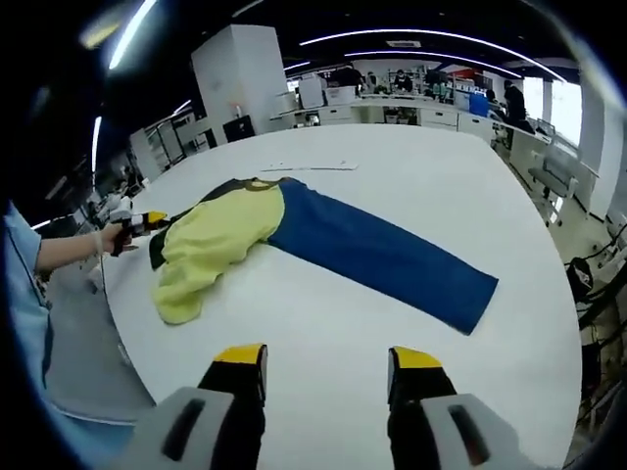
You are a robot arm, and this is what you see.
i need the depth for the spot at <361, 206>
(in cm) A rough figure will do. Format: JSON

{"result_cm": 34}

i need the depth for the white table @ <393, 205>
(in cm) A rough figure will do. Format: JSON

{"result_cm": 32}

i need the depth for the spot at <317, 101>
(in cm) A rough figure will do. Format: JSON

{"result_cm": 199}

